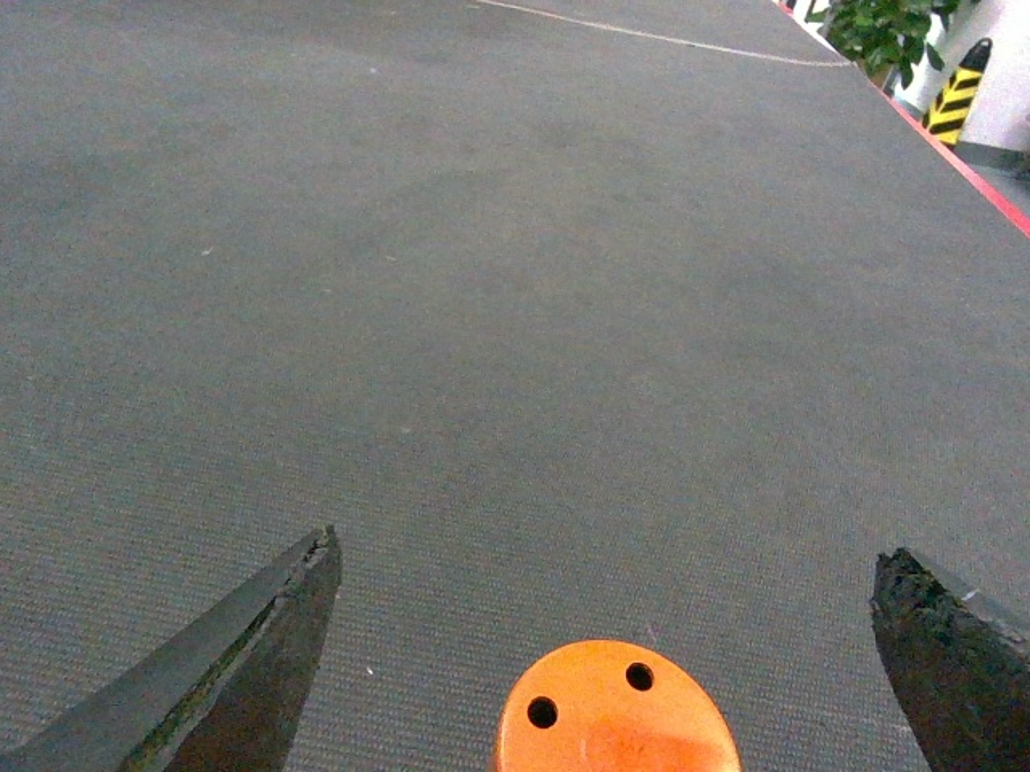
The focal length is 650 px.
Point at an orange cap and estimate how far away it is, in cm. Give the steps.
Pixel: (602, 706)
Edge pixels: (506, 706), (715, 706)
Size in the image = 715 − 506 = 209 px
True size ≈ 4.0 cm
Distance = focal length × true size ÷ size in the image = 650 × 4.0 ÷ 209 = 12.4 cm
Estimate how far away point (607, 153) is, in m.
0.59
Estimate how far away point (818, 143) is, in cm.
72.1
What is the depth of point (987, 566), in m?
0.26
